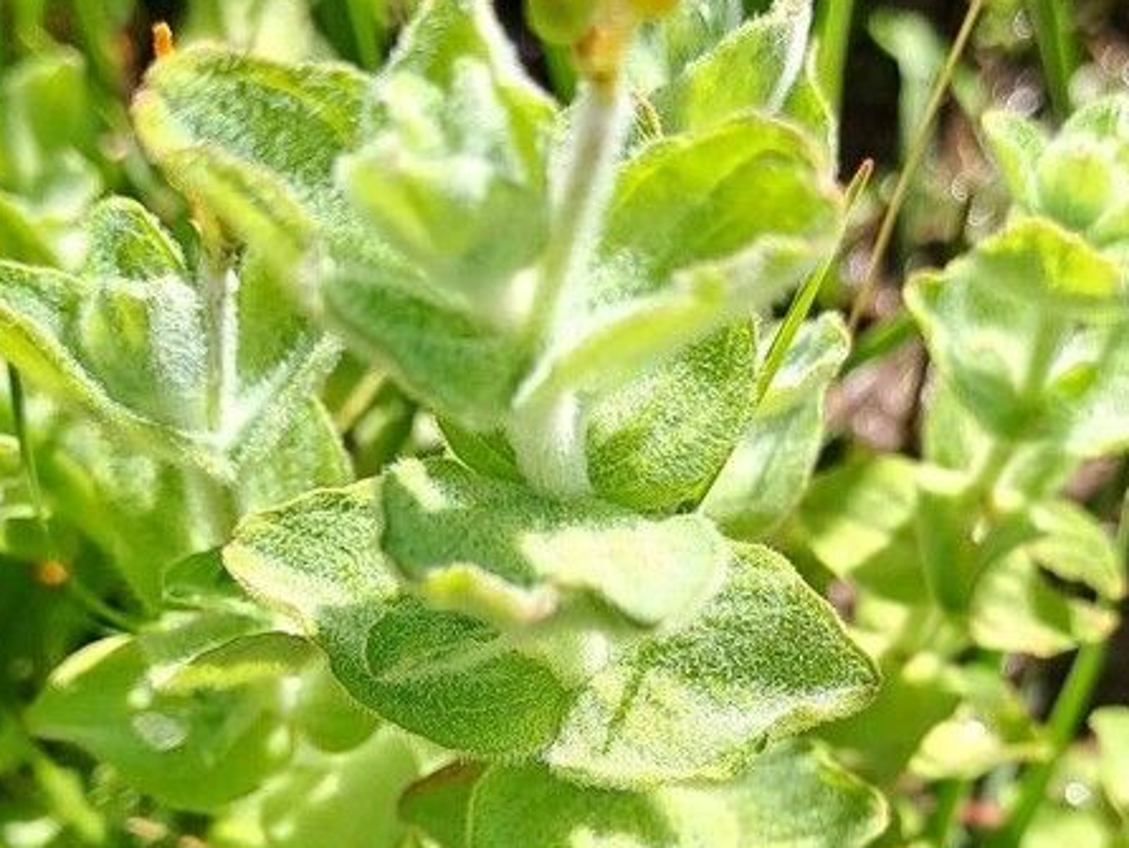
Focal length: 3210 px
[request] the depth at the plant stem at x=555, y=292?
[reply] 14.9 centimeters
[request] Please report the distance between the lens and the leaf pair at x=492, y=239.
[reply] 14.6 centimeters
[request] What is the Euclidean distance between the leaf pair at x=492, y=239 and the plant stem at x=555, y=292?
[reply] 0.5 centimeters
